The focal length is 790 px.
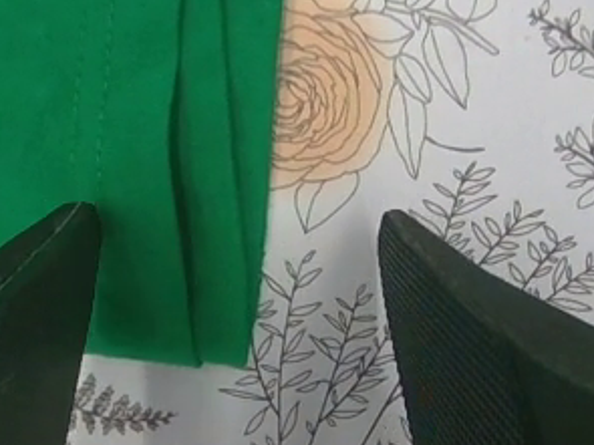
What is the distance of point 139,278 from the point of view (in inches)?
6.42

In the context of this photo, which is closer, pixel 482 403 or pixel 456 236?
pixel 482 403

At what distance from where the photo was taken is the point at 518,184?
16.5cm

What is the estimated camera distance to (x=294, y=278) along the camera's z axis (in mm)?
167

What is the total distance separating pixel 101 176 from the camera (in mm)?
158

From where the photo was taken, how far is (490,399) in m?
0.086

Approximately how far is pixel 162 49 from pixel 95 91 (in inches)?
0.63

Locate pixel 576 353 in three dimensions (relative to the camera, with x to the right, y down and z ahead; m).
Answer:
(0.028, 0.013, 0.084)

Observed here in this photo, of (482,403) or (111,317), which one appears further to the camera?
(111,317)

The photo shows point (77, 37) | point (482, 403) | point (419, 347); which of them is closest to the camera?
point (482, 403)

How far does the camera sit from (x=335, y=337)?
0.557 feet

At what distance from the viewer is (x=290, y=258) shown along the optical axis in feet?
0.547

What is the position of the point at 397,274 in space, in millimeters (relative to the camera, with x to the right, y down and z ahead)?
(16, 8, 132)

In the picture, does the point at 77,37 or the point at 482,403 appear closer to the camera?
the point at 482,403

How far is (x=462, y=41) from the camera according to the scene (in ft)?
0.522

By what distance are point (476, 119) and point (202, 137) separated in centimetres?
5.6

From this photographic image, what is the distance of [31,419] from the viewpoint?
108 mm

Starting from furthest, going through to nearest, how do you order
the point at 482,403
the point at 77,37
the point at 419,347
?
the point at 77,37
the point at 419,347
the point at 482,403

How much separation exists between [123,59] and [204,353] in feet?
0.207

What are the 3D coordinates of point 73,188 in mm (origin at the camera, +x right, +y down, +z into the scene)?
(-46, -7, 159)

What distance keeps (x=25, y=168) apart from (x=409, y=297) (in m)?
0.084

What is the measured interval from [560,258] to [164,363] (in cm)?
8.5
